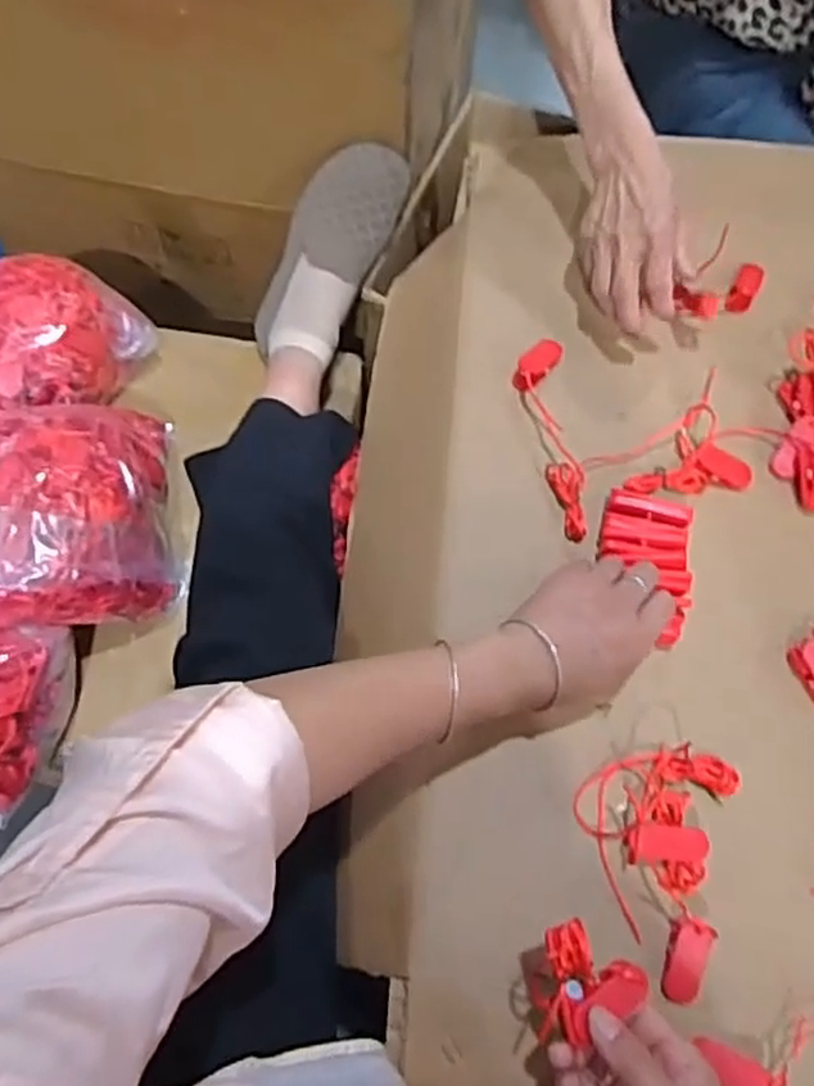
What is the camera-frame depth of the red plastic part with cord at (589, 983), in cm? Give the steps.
Edges: (577, 918), (578, 1050)
Physical size across the line of sight ≈ 7.2 cm
Apparent size = √((578 − 577)² + (1050 − 918)²) = 132 px
Focal length ≈ 860 px
Depth = focal length × physical size ÷ apparent size = 860 × 7.2 ÷ 132 = 46.9 cm
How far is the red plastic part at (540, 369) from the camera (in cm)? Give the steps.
Edges: (558, 342), (514, 388)
Physical size across the line of sight ≈ 4.9 cm
Apparent size = √((558 − 514)² + (388 − 342)²) = 64 px
Depth = focal length × physical size ÷ apparent size = 860 × 4.9 ÷ 64 = 65.8 cm
